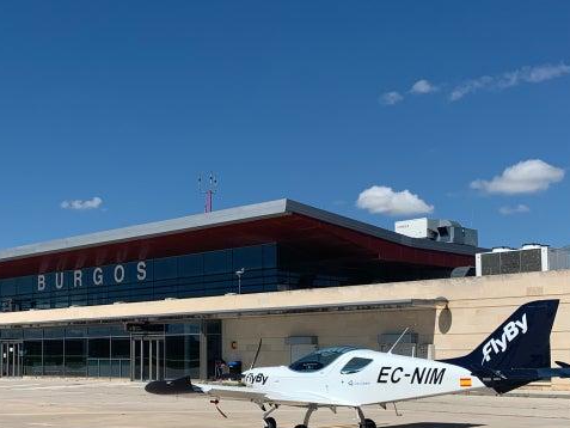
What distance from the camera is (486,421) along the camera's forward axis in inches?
862

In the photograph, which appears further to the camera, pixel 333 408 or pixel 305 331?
pixel 305 331

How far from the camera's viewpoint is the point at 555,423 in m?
21.2

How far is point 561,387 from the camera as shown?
3438 centimetres

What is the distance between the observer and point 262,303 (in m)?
44.4

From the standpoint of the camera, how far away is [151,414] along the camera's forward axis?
80.2ft

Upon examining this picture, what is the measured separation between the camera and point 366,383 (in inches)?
639

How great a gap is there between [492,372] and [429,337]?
23295 mm

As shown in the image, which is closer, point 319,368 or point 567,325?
point 319,368

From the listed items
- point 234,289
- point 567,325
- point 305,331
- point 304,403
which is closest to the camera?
point 304,403

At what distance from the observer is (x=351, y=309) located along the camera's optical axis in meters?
41.4

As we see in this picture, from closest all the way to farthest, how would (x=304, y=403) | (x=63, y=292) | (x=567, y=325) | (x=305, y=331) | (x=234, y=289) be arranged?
(x=304, y=403)
(x=567, y=325)
(x=305, y=331)
(x=234, y=289)
(x=63, y=292)

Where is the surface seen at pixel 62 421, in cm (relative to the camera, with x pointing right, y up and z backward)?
(-627, -586, -2093)

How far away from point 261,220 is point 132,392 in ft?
44.1

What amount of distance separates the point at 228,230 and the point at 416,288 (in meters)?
14.1

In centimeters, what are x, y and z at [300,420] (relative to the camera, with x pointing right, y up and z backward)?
(46, -597, -2215)

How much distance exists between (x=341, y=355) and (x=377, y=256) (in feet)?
116

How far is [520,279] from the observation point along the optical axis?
3647 cm

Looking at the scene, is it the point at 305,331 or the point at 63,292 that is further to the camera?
the point at 63,292

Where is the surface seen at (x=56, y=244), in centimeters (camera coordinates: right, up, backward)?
(-1759, -232, -5827)

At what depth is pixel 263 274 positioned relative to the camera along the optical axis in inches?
1987

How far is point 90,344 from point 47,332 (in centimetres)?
568

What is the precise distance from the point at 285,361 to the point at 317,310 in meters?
4.09
